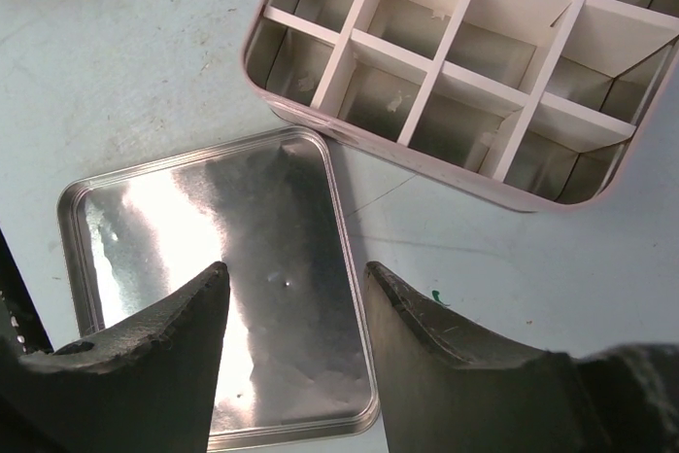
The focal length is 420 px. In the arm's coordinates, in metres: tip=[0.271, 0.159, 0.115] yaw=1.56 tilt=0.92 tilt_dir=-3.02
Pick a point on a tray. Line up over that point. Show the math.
Tray: at (488, 84)
Where the gripper would land: (328, 254)
Gap right in the image ≈ 0.081 m
Gap up in the image ≈ 0.080 m
Image right, in the arm's axes = (cos(yaw), sin(yaw)) = (cos(1.56), sin(1.56)) = (0.011, 1.000)
Image up, in the arm's axes = (-sin(yaw), cos(yaw)) = (-1.000, 0.011)
Move = gap right × image right + gap up × image up = 0.081 × (0.011, 1.000) + 0.080 × (-1.000, 0.011) = (-0.079, 0.082) m
New position = tip + move = (0.271, 0.159) + (-0.079, 0.082) = (0.192, 0.241) m
Length of the move = √((-0.079)² + 0.082²) = 0.114 m
Lined up before the move (within 0.02 m)? 0.114 ≥ 0.02, so no
